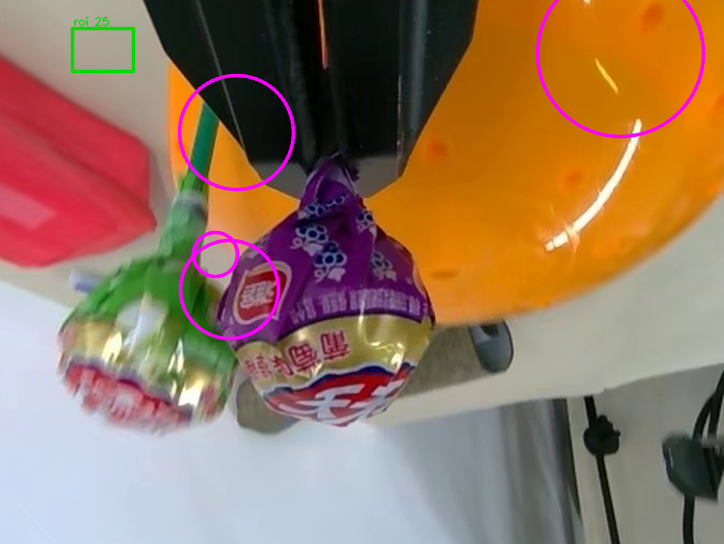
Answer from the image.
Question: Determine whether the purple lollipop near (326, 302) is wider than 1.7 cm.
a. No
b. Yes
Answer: b.

